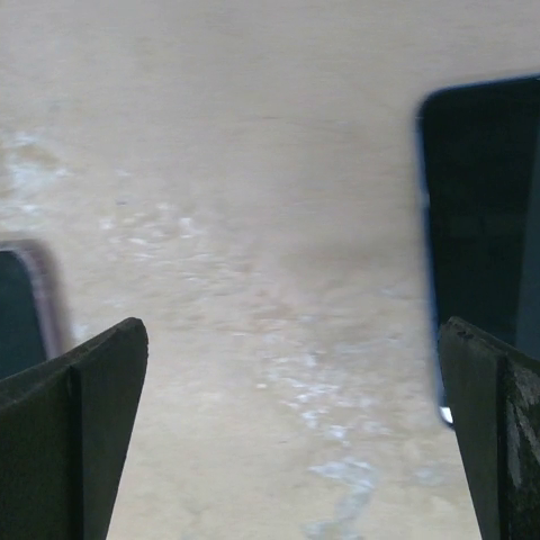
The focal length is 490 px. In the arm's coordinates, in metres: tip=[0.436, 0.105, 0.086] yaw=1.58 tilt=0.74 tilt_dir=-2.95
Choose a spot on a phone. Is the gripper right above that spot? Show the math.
Phone: pixel (509, 132)
Where the gripper would land: (321, 283)
Error right in the image ≈ 0.075 m
Error up in the image ≈ 0.064 m
Image right, in the arm's axes = (cos(yaw), sin(yaw)) = (cos(1.58), sin(1.58)) = (-0.009, 1.000)
Image up, in the arm's axes = (-sin(yaw), cos(yaw)) = (-1.000, -0.009)
Move = error right × image right + error up × image up = 0.075 × (-0.009, 1.000) + 0.064 × (-1.000, -0.009) = (-0.065, 0.074) m
New position = tip + move = (0.436, 0.105) + (-0.065, 0.074) = (0.371, 0.179) m
Length of the move = √((-0.065)² + 0.074²) = 0.098 m
Lined up (within 0.02 m)? 0.098 ≥ 0.02, so no
